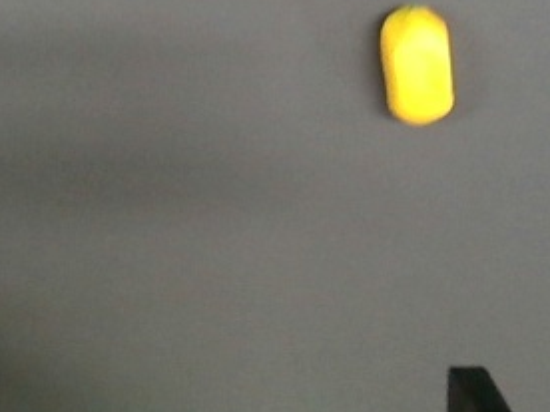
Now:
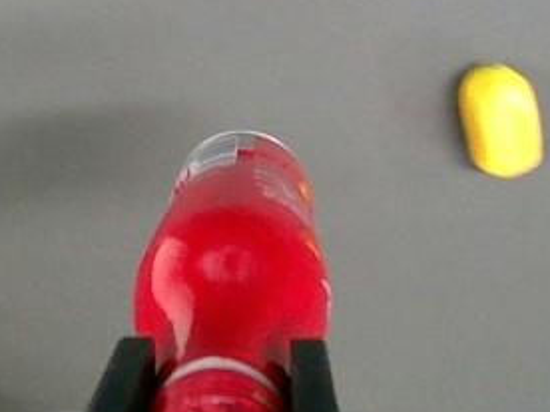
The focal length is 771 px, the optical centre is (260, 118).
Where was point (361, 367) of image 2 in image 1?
[266, 310]
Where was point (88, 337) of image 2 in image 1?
out of view
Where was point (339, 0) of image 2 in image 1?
out of view
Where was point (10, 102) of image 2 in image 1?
out of view
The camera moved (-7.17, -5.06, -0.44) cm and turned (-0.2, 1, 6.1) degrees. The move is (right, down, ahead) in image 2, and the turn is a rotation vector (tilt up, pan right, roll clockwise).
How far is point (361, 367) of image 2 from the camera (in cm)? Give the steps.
Same point in image 1: (266, 310)
Lens distortion: small
With the camera's turn undone = (266, 310) rotated by (0.2, -1, -6.1) degrees = (273, 306)
Shift in x = 273 − 361 = -88 px
Pixels from centre = 273 − 260 = 13 px
Depth = (focal length × move right − pixels from centre × move ahead) ÷ shift = (771 × (-7.17) − 13 × (-0.44)) ÷ (-88) = (-5528.07 − (-5.72)) ÷ (-88) = -5522.35 ÷ (-88) = 62.8 cm
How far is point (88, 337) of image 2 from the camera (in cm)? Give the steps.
Same point in image 1: out of view, so can't triangulate
Depth ≈ 59.7 cm
